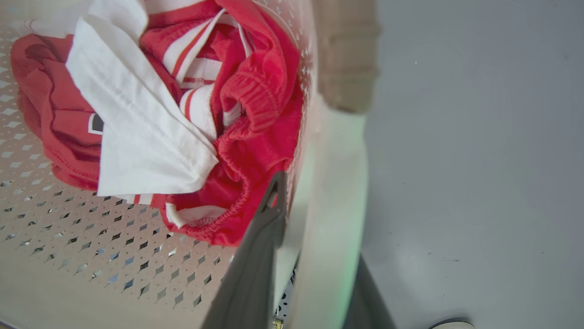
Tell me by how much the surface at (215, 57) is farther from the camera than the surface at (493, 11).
82.3 centimetres

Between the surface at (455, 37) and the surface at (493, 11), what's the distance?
6.9 centimetres

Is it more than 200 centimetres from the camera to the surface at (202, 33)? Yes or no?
no

